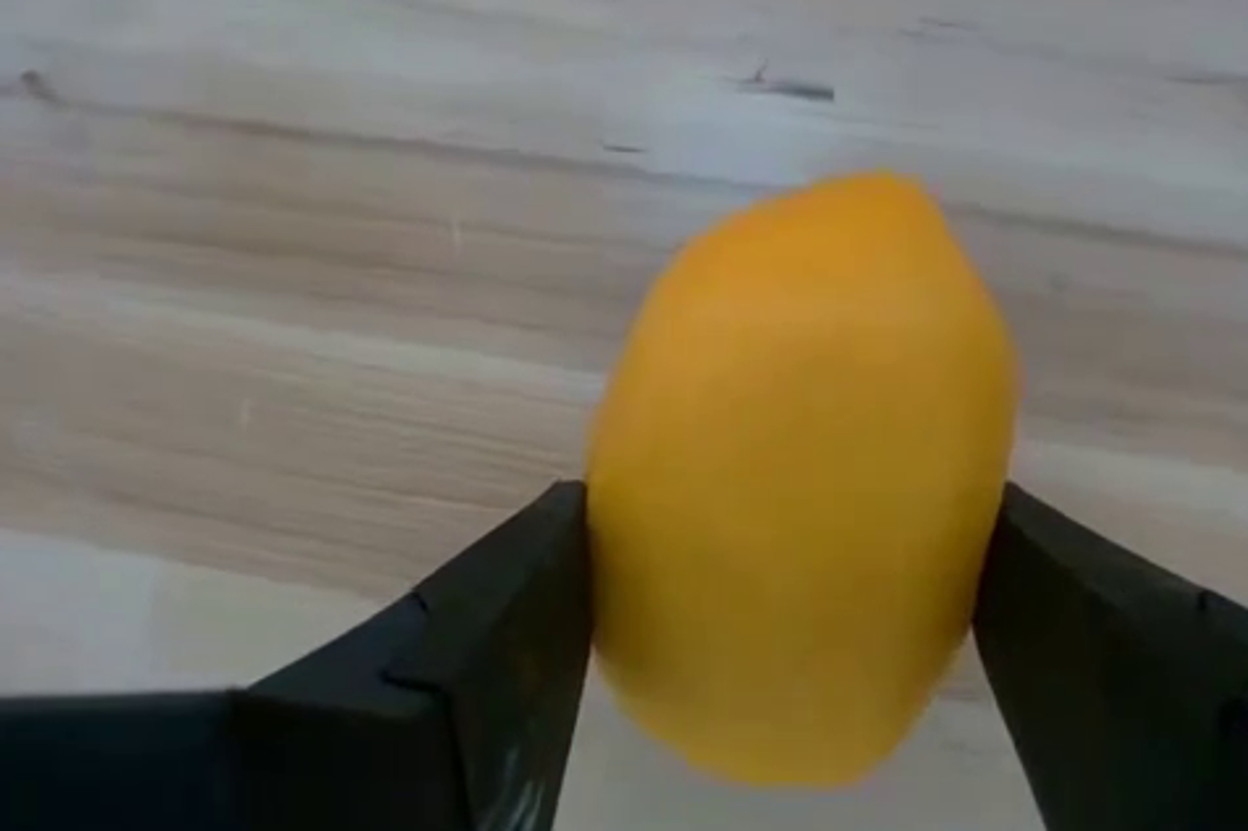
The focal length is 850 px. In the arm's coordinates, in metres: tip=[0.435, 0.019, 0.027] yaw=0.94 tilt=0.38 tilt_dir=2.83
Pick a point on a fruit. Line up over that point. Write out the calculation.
Fruit: pixel (800, 446)
Where the gripper would land: (781, 521)
Error right in the picture: about 0.002 m
Error up in the picture: about 0.011 m
Picture right, in the arm's axes = (cos(yaw), sin(yaw)) = (cos(0.94), sin(0.94)) = (0.590, 0.808)
Picture up, in the arm's axes = (-sin(yaw), cos(yaw)) = (-0.808, 0.590)
Move = error right * picture right + error up * picture up = 0.002 * (0.590, 0.808) + 0.011 * (-0.808, 0.590) = (-0.008, 0.008) m
Goal = tip + move = (0.435, 0.019) + (-0.008, 0.008) = (0.427, 0.027) m
Length of the move = sqrt((-0.008)^2 + 0.008^2) = 0.011 m
Lined up before moving (within 0.02 m)? 0.011 < 0.02, so yes
